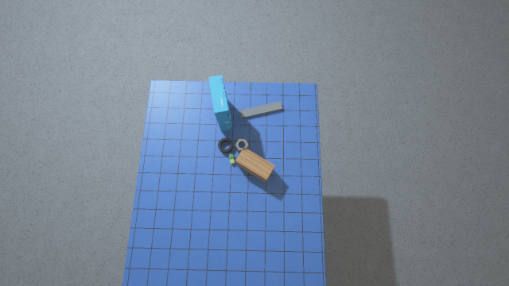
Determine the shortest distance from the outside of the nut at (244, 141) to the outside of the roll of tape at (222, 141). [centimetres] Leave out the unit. 0.9
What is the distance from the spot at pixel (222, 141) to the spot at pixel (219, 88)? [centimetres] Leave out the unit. 19.6
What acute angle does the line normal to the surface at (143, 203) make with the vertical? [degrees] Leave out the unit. 0
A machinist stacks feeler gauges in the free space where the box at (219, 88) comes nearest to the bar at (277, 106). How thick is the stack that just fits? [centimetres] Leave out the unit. 3.6
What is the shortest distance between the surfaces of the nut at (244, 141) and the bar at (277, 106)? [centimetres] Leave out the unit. 8.2
